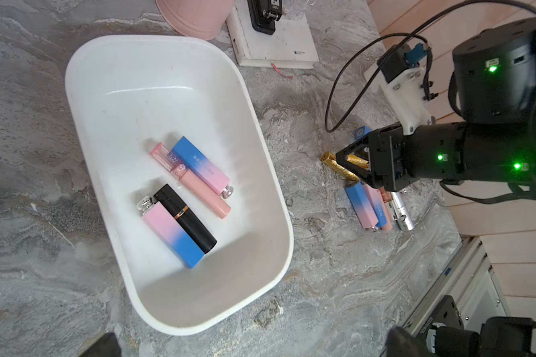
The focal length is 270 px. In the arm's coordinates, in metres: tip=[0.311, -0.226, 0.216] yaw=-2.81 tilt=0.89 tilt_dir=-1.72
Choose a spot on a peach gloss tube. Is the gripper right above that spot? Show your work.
Peach gloss tube: pixel (165, 157)
Where the gripper would land: (152, 299)
Gap right in the picture ~ -0.002 m
Gap up in the picture ~ 0.131 m
Picture right, in the arm's axes = (cos(yaw), sin(yaw)) = (cos(-2.81), sin(-2.81)) = (-0.946, -0.326)
Picture up, in the arm's axes = (-sin(yaw), cos(yaw)) = (0.326, -0.946)
Move = gap right * picture right + gap up * picture up = -0.002 * (-0.946, -0.326) + 0.131 * (0.326, -0.946) = (0.045, -0.123) m
Target = tip + move = (0.311, -0.226) + (0.045, -0.123) = (0.356, -0.349) m
Length of the move = sqrt(0.045**2 + (-0.123)**2) = 0.131 m
Lined up (within 0.02 m)? 0.131 >= 0.02, so no
